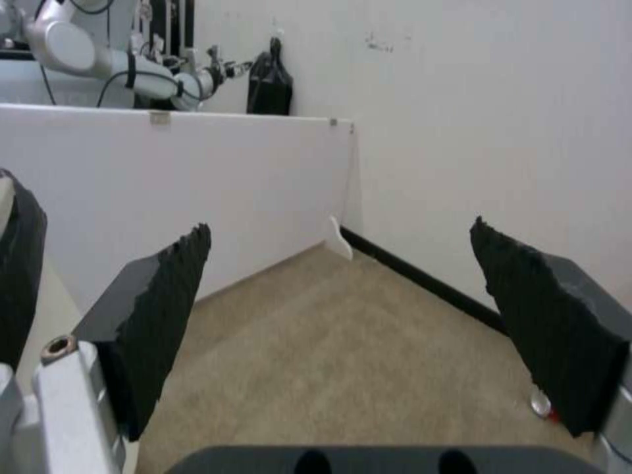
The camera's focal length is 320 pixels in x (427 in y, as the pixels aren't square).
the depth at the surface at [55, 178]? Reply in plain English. Relative to the camera, the surface at [55, 178] sits at a depth of 58.2 centimeters.
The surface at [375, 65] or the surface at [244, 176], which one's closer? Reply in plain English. The surface at [244, 176] and the surface at [375, 65] differ in depth, and the closer of them is the surface at [244, 176].
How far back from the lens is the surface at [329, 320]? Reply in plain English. The z-distance from the camera to the surface at [329, 320] is 101.2 centimeters.
